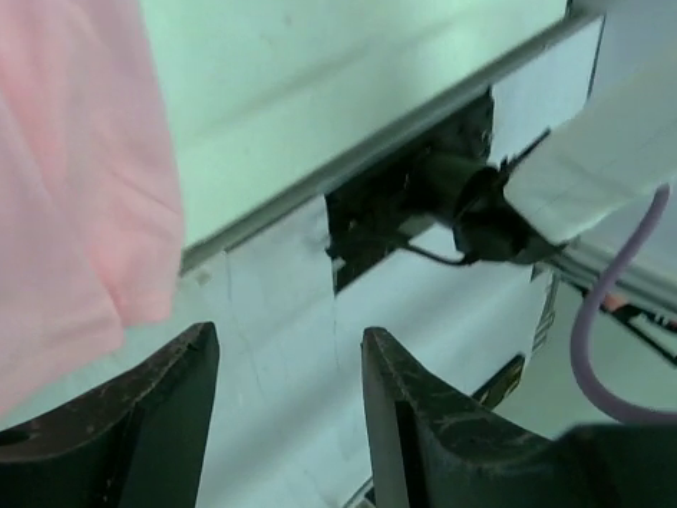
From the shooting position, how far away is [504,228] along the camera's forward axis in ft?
1.340

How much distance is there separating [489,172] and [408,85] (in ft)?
0.304

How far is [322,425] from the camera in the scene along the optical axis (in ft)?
1.900

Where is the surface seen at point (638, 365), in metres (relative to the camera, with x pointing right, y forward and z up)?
(1.193, 2.276, -0.444)

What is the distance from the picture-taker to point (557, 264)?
0.746 meters

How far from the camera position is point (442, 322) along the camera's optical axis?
0.665 m

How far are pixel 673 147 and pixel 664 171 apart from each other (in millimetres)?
16

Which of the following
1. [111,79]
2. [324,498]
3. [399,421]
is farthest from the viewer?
[324,498]

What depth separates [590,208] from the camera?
0.343m

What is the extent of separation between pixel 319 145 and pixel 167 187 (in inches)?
4.66

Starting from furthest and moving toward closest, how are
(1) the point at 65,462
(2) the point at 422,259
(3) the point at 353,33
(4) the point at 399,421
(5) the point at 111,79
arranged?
(2) the point at 422,259
(3) the point at 353,33
(5) the point at 111,79
(4) the point at 399,421
(1) the point at 65,462

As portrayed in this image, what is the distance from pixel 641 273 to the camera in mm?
679

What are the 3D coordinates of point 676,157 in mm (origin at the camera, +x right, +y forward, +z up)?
(163, 280, 46)

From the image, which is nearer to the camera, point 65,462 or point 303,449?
point 65,462

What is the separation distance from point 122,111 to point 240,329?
0.188m

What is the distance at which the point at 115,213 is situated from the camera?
30.9 cm

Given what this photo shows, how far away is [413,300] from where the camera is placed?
59.5cm

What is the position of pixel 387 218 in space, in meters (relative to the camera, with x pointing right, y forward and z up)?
(0.041, 0.484, 0.029)

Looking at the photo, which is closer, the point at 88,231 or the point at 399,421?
the point at 399,421

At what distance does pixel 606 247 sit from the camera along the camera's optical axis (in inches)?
28.43

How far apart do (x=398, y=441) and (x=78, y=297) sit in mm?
277

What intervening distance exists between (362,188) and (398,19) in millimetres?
124

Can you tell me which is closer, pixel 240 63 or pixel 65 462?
pixel 65 462
